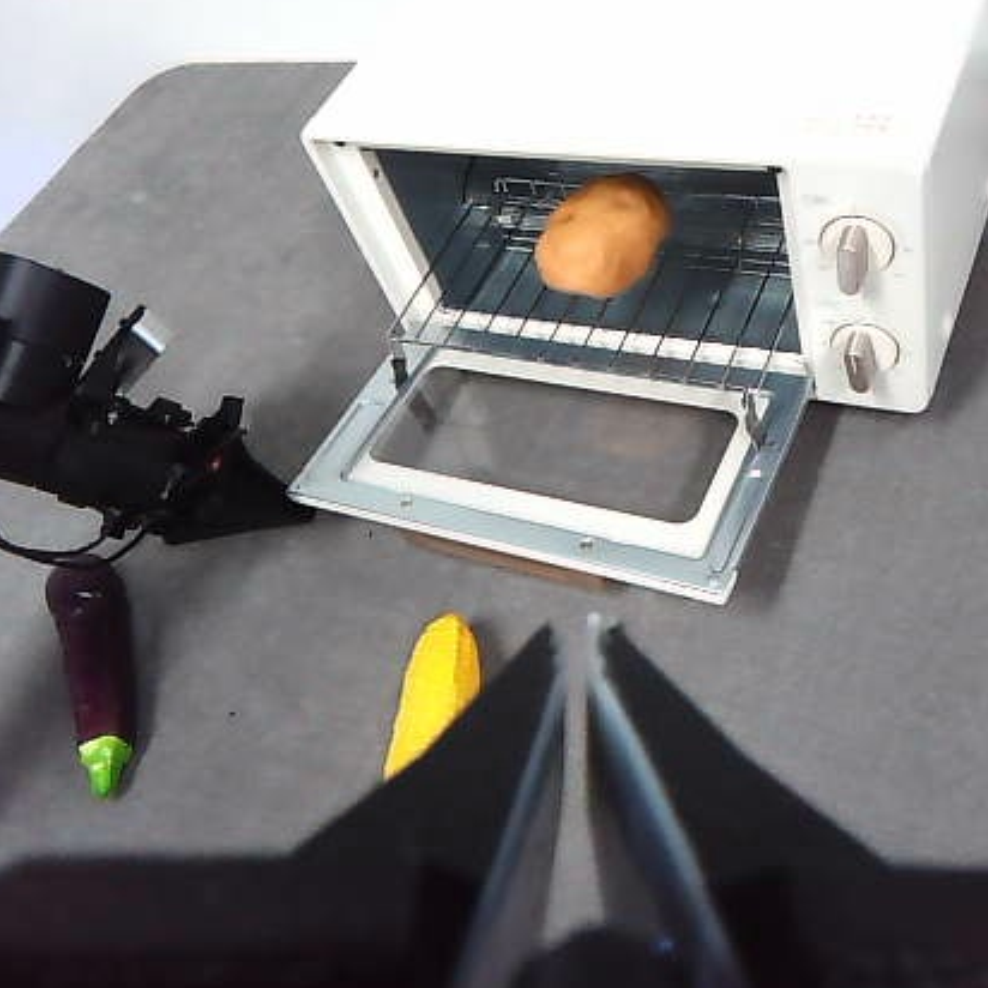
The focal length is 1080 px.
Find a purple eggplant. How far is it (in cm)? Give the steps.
Position in the image: (94, 672)
Opposite edges: (80, 561), (124, 783)
Size in pixels = √((124 - 80)² + (783 - 561)²) = 226 px
Real size ≈ 14.5 cm
Distance from the camera = focal length · real size / size in pixels = 1080 · 14.5 / 226 = 69.3 cm
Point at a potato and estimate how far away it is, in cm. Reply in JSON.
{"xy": [600, 233], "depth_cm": 61.2}
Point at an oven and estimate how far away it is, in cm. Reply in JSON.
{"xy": [713, 39], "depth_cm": 59.3}
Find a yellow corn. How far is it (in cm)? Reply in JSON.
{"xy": [432, 689], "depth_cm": 57.3}
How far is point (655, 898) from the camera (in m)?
0.09
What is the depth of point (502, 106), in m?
0.60
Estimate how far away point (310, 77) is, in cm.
109.2
